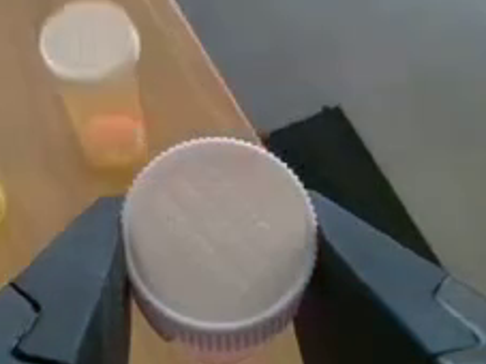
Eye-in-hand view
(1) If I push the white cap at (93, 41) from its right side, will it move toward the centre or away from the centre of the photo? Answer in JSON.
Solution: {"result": "away from the centre"}
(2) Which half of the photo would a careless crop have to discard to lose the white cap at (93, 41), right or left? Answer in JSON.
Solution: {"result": "left"}
